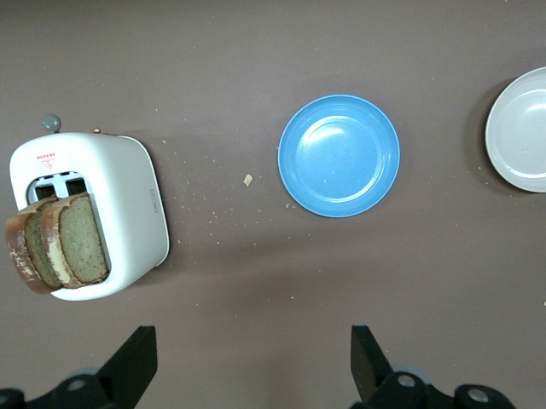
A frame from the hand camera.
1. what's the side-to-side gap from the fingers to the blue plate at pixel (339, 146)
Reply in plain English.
For the blue plate at pixel (339, 146): 12 cm right.
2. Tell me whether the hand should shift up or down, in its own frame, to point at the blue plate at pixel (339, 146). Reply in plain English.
To aim directly at the blue plate at pixel (339, 146), the end effector must shift, in its own frame, up.
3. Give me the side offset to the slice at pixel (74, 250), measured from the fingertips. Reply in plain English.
I'd say 22 cm left.
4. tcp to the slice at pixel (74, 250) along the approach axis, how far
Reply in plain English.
21 cm.
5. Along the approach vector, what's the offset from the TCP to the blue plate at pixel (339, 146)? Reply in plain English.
40 cm.
